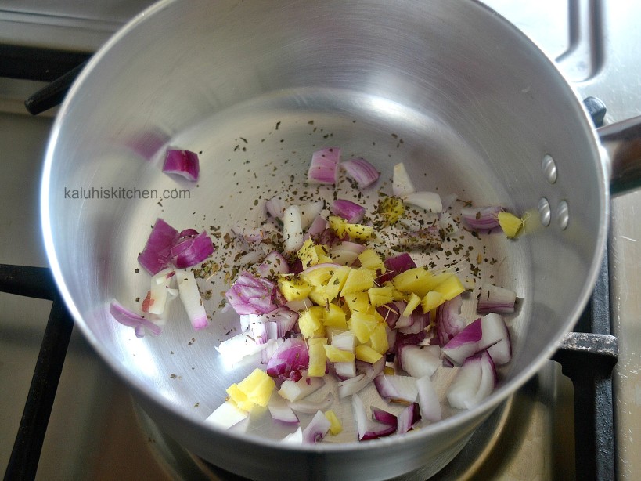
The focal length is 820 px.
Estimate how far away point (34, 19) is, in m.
0.288
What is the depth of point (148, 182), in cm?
28.9
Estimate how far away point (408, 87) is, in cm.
29.9
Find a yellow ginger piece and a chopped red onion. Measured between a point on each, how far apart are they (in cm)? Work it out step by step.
Yellow ginger piece: at (252, 390), depth: about 24.7 cm
Chopped red onion: at (192, 299), depth: about 26.6 cm
Offset across the image: about 3.3 cm
Depth offset = 26.6 - 24.7 = 1.9 cm
Distance = sqrt(offset across the image^2 + depth offset^2) = sqrt(3.3^2 + 1.9^2) = 3.8 cm
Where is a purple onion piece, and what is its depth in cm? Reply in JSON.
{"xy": [158, 247], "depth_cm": 27.5}
